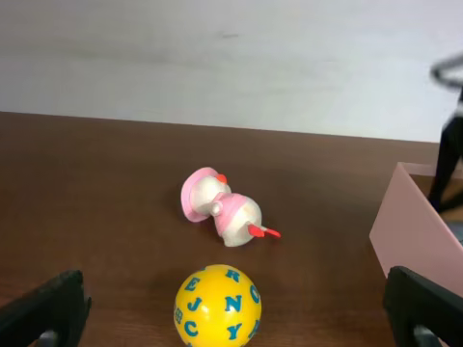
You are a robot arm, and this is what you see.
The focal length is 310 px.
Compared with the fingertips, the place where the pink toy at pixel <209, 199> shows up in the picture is higher.
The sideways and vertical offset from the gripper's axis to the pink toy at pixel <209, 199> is 3.3 centimetres to the left and 10.6 centimetres down.
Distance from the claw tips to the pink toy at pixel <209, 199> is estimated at 25.6 centimetres.
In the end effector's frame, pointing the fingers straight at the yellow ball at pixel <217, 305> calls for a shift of 1.5 centimetres to the left and 10.9 centimetres down.
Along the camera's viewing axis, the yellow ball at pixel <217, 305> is 22.3 centimetres out.
